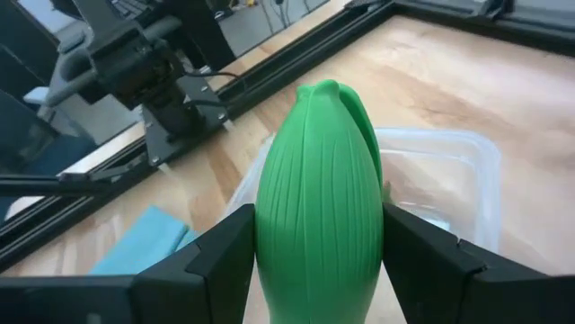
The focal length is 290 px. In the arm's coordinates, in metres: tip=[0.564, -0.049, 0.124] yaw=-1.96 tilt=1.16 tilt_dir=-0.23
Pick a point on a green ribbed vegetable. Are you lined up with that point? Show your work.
Green ribbed vegetable: pixel (319, 226)
Going straight down, the gripper lands at: (317, 213)
Offset right in the image ≈ 0.005 m
Offset up in the image ≈ -0.017 m
Image right, in the arm's axes = (cos(yaw), sin(yaw)) = (cos(-1.96), sin(-1.96)) = (-0.379, -0.925)
Image up, in the arm's axes = (-sin(yaw), cos(yaw)) = (0.925, -0.379)
Move = offset right × image right + offset up × image up = 0.005 × (-0.379, -0.925) + (-0.017) × (0.925, -0.379) = (-0.018, 0.002) m
Target = tip + move = (0.564, -0.049) + (-0.018, 0.002) = (0.546, -0.047) m
Length of the move = √((-0.018)² + 0.002²) = 0.018 m
Lined up (within 0.02 m)? 0.018 < 0.02, so yes
